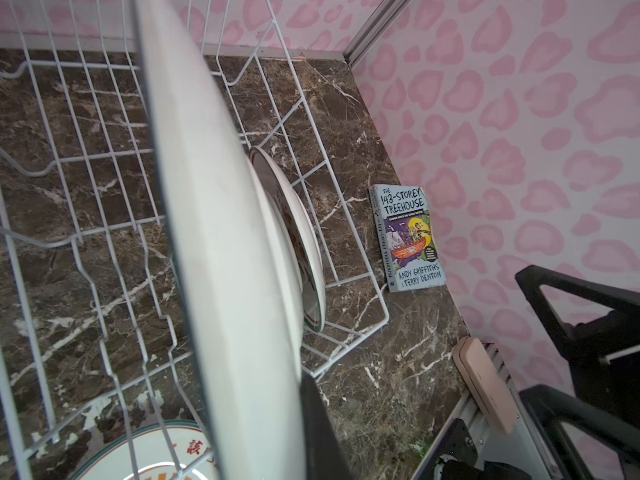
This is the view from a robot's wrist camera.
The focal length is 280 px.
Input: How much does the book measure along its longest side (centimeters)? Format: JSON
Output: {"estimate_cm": 19.7}
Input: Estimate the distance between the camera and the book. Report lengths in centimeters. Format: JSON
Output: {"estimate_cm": 55.8}
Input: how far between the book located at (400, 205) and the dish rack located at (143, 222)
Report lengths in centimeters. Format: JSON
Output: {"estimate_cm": 46.2}
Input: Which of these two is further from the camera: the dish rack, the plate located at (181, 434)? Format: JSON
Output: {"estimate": "dish rack"}
